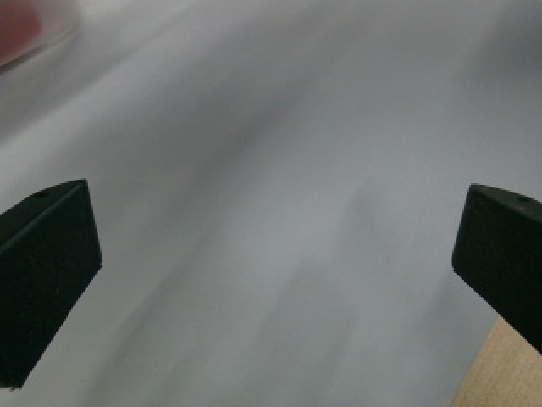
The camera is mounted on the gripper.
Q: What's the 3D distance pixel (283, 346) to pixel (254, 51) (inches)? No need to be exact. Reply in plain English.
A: 5 in
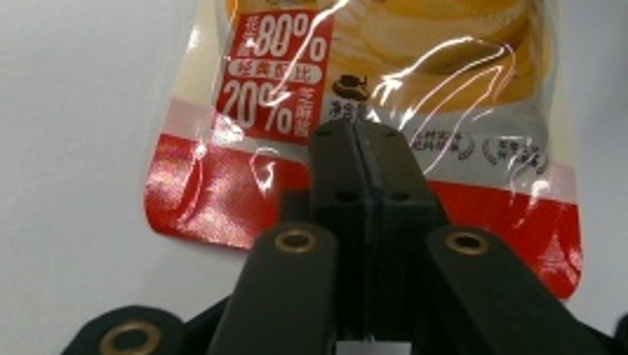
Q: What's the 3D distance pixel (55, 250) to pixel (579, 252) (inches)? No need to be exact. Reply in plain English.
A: 4 in
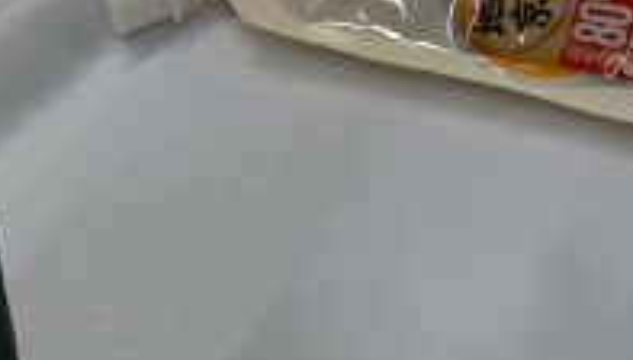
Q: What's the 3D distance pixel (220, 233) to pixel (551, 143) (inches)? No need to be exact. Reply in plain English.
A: 3 in
